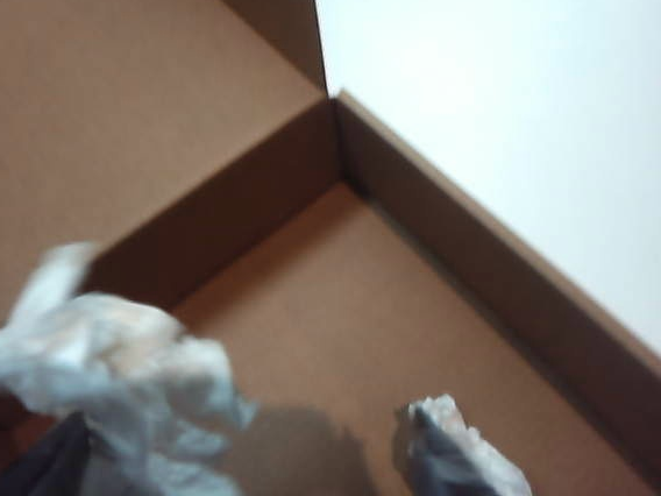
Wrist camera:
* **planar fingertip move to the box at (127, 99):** 66 mm to the left and 14 mm up
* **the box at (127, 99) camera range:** 227 mm
